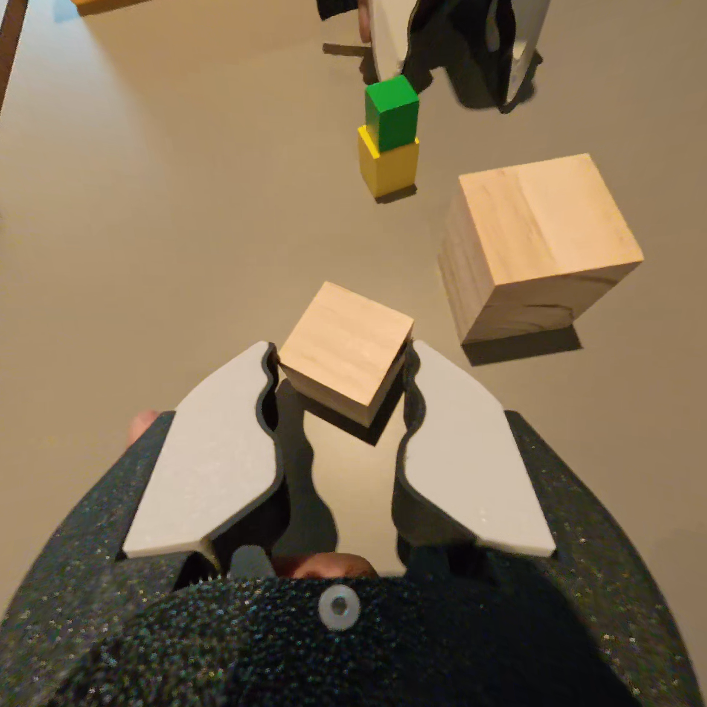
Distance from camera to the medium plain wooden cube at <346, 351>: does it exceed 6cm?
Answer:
Yes
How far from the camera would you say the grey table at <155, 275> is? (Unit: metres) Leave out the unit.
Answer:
0.192
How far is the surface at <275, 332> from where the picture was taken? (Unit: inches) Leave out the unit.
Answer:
6.9
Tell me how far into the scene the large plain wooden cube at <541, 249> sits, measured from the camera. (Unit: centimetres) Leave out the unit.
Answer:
12.4
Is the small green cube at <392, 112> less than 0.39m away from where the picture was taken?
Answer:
Yes
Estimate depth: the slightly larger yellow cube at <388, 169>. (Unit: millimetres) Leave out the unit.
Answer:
191
